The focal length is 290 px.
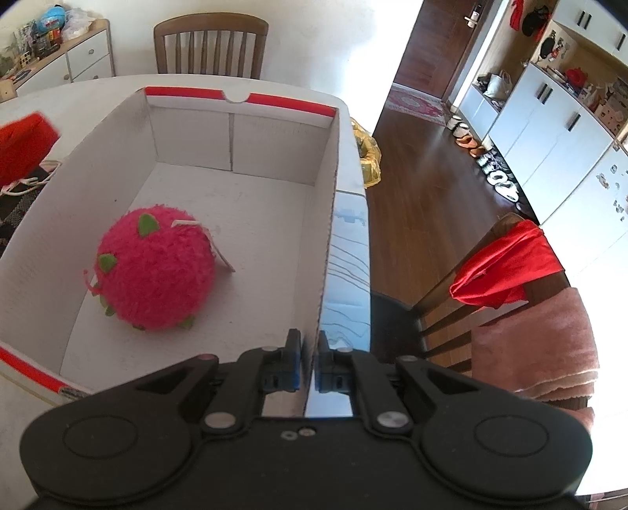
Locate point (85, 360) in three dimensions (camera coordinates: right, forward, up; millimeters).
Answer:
(-178, 176, -74)

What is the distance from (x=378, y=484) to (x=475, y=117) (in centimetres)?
282.9

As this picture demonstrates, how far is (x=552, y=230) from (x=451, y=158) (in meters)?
0.913

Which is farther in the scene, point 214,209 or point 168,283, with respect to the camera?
point 214,209

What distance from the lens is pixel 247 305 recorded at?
24.9 centimetres

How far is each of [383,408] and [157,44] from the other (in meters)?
1.270

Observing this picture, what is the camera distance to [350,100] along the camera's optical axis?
1137 millimetres

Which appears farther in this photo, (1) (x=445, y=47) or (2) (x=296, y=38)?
(1) (x=445, y=47)

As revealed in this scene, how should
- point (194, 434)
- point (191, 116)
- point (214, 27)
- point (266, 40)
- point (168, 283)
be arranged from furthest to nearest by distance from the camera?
point (266, 40), point (214, 27), point (191, 116), point (168, 283), point (194, 434)

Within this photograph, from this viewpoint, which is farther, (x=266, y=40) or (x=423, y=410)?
(x=266, y=40)

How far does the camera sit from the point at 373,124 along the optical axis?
1239 millimetres

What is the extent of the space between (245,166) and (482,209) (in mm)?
1770

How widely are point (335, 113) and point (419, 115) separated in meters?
2.342

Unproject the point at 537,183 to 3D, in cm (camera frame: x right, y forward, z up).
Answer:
(146.9, 138.9, 54.9)

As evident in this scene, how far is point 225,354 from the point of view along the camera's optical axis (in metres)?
0.223

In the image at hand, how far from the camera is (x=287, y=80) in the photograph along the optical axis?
1062mm

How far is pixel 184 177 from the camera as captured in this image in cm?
31.3

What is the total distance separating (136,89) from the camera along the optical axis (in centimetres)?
41.1

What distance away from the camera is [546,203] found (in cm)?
131.1

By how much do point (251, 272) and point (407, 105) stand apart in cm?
249.6

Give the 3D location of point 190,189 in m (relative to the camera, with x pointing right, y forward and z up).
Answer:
(-0.133, 0.305, 0.090)

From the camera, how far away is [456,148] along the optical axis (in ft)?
6.417

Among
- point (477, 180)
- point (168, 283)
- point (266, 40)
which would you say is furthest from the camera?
point (477, 180)
